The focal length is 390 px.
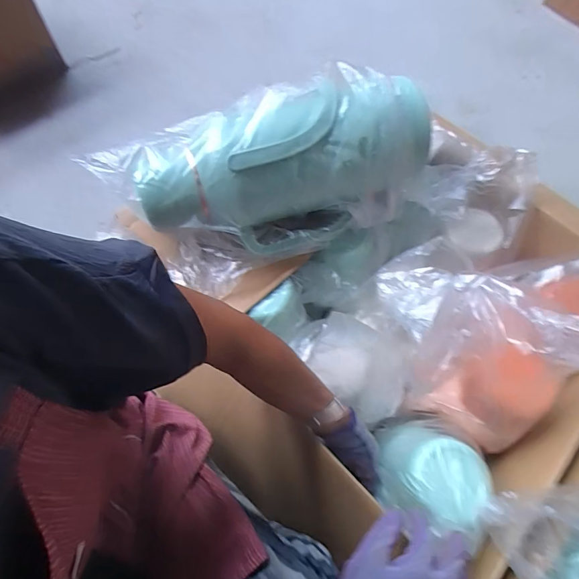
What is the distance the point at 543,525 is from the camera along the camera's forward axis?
0.43 metres

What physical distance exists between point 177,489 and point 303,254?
34.3 centimetres

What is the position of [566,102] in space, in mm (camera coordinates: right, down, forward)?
(1104, -746, 1556)

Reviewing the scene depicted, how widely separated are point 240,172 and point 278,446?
0.37 metres

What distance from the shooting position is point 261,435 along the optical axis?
546 millimetres

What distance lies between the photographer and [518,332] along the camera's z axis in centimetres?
44.7

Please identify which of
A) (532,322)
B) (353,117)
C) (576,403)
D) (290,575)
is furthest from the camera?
(576,403)

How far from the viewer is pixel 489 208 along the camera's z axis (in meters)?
0.63

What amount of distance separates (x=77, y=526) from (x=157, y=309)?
0.533 feet

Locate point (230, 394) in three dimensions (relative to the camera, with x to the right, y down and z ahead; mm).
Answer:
(-83, 149, 553)

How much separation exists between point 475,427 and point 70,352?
0.55 metres

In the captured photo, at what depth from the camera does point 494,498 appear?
423 millimetres

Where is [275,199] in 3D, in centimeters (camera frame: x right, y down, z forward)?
(-1.9, -12.0, 51.9)

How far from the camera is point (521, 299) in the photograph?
1.539ft

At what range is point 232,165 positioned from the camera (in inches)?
18.60

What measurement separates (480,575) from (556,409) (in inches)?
10.66

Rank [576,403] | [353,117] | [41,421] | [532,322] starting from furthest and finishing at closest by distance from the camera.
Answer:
[576,403] → [353,117] → [532,322] → [41,421]

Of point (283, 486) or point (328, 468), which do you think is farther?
point (283, 486)

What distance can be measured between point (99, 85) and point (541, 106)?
1.73 meters

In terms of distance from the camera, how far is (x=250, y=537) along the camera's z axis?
39.9 centimetres

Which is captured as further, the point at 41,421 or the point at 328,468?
the point at 328,468

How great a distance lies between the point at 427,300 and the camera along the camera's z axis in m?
0.51

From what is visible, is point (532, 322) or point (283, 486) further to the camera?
point (283, 486)
